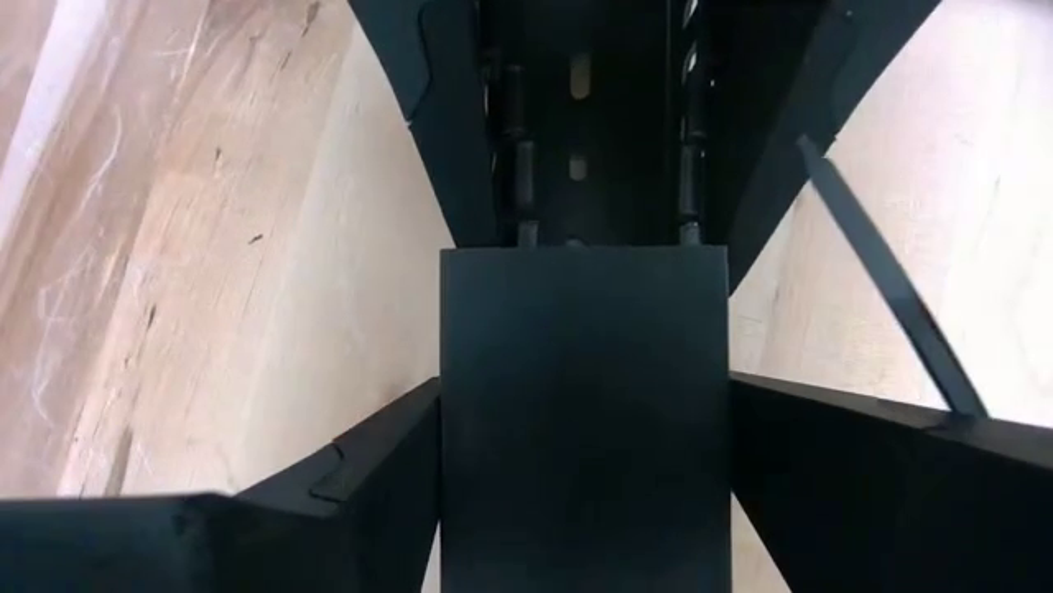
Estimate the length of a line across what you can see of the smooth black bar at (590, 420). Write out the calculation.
Physical span ≈ 4.8 cm
Opposite edges: (443, 420), (726, 420)
Span in the image = 726 − 443 = 283 px
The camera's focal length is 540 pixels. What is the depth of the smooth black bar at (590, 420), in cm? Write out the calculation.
Distance from the camera = focal length × physical span / span in the image = 540 × 4.8 / 283 = 9.2 cm
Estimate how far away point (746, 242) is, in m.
0.096
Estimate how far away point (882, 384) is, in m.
0.143
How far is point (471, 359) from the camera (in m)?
0.091
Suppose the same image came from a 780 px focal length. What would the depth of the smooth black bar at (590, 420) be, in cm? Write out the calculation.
Distance from the camera = focal length × physical span / span in the image = 780 × 4.8 / 283 = 13.2 cm
